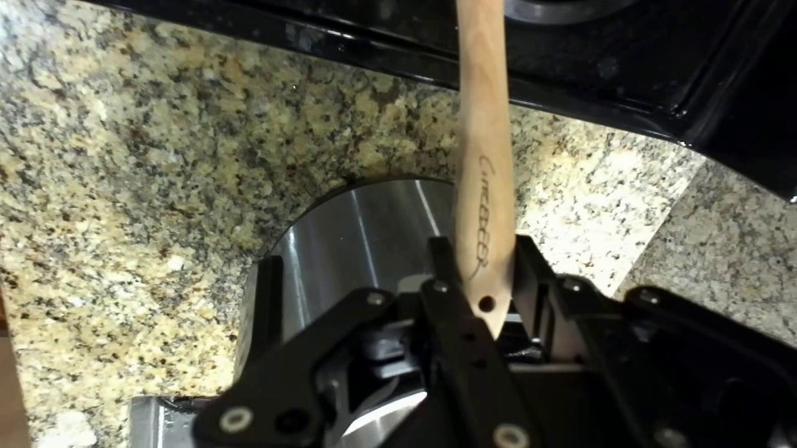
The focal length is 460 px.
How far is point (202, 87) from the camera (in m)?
0.323
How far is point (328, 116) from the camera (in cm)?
35.3
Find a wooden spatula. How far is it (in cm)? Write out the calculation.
Pixel: (485, 185)
Endpoints: (458, 168), (512, 168)
Apparent size = 512 - 458 = 54 px
Physical size ≈ 1.9 cm
Distance = focal length * physical size / apparent size = 460 * 1.9 / 54 = 16.2 cm
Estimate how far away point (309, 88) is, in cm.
33.8
